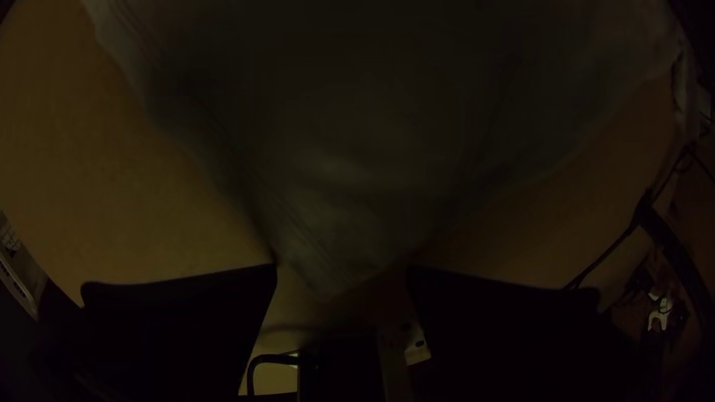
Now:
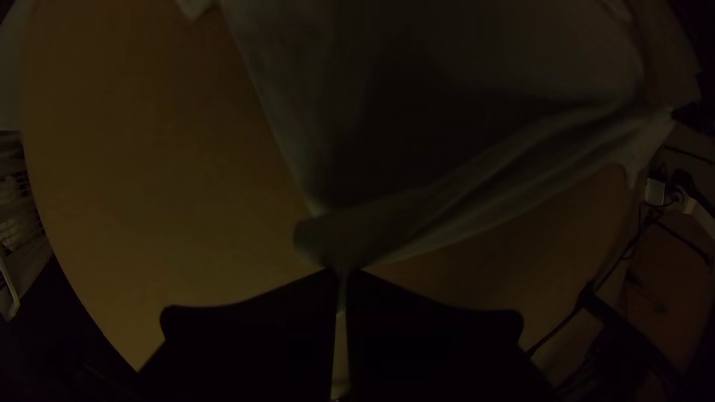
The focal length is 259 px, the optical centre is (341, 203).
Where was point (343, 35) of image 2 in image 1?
out of view
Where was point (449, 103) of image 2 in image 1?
out of view
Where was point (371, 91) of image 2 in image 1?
out of view
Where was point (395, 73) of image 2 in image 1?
out of view
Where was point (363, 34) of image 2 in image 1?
out of view
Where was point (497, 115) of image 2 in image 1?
out of view
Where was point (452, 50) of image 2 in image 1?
out of view
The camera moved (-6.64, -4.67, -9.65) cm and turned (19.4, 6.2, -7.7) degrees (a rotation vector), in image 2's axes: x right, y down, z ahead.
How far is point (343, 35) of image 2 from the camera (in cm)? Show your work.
Match in image 1: out of view, so can't triangulate
Depth by eye ≈ 12.4 cm
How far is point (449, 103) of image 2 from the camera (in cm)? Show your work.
Match in image 1: out of view, so can't triangulate
Depth by eye ≈ 14.7 cm
